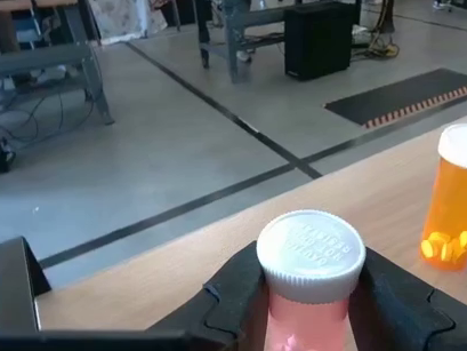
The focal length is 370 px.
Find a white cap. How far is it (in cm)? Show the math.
Location: (311, 247)
Endpoints: (258, 257), (364, 257)
Span in pixels = 364 - 258 = 106 px
True span ≈ 2.6 cm
Depth = focal length · true span / span in pixels = 370 · 2.6 / 106 = 9.1 cm
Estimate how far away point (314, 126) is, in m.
2.437
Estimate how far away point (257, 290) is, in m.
0.076
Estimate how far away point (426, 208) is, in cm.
20.2
